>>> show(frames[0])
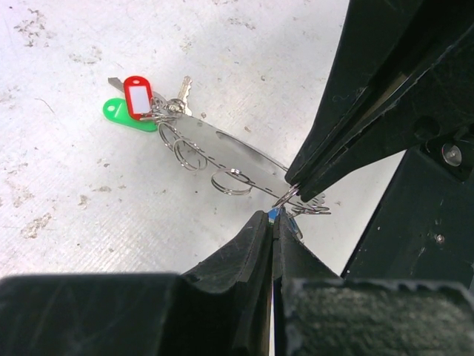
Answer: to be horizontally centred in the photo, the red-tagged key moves right.
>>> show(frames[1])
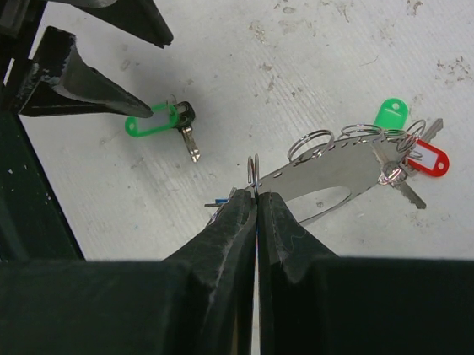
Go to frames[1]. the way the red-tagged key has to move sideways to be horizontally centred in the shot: left.
